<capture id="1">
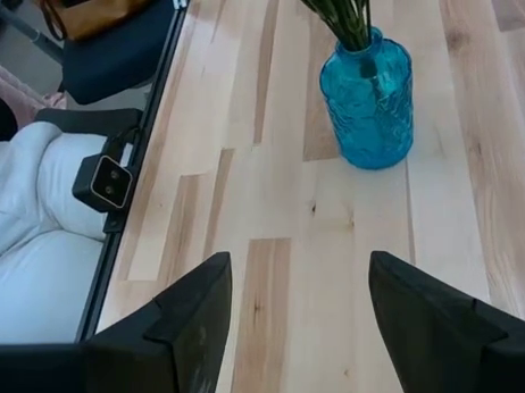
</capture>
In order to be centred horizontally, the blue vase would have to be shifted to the left.
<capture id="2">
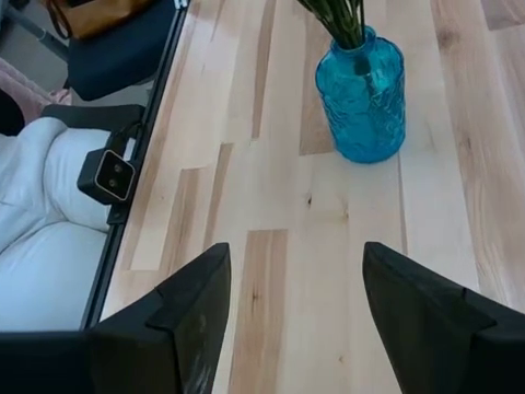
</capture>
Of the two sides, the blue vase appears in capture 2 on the right.
